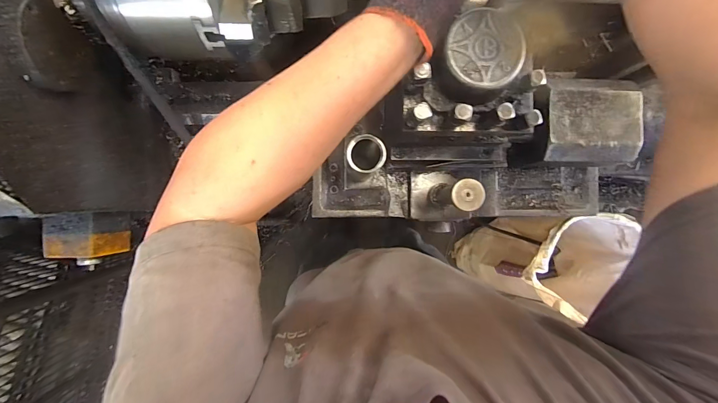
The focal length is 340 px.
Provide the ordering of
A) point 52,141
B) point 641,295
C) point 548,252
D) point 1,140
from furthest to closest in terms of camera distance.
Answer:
point 548,252, point 52,141, point 1,140, point 641,295

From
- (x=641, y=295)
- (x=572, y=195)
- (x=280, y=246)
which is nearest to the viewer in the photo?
(x=641, y=295)

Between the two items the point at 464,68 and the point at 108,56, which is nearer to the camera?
the point at 464,68

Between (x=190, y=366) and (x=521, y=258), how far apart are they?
1071mm

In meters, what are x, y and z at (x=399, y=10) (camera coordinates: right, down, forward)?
(0.027, -0.127, 0.226)

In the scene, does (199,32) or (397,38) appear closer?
(397,38)

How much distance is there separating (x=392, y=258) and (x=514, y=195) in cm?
27.6

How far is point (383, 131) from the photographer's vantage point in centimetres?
55.4

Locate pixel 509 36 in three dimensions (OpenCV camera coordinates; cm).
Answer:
(15.4, -16.8, 34.7)

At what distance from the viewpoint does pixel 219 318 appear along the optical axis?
22.5cm

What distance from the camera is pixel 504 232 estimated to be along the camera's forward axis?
120.1 cm

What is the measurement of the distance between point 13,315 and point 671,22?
4.281ft

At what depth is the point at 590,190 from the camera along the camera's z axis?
573 mm

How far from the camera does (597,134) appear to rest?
47.1cm

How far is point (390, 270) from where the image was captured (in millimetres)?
384

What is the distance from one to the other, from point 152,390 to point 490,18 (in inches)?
16.28

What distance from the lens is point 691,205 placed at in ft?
0.656

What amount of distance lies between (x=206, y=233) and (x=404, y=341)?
0.540ft

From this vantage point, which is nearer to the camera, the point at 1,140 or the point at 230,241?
the point at 230,241

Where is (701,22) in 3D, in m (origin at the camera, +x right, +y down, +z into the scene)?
(0.202, -0.106, 0.201)

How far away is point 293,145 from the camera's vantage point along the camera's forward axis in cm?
25.4

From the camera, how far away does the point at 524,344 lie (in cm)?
23.0

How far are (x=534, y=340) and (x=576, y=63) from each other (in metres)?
0.631
